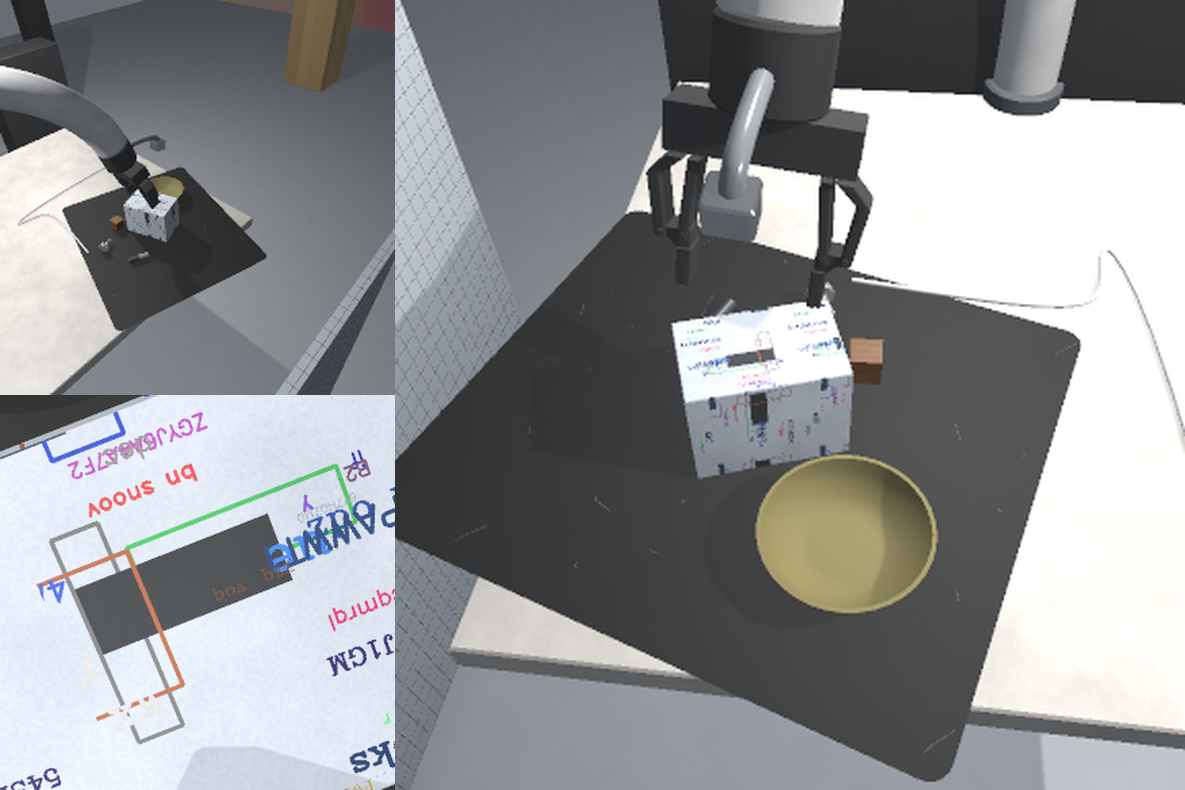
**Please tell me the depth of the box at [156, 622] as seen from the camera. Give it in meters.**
0.140 meters

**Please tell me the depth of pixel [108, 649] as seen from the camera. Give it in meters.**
0.141 meters

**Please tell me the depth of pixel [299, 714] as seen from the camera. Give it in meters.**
0.145 meters

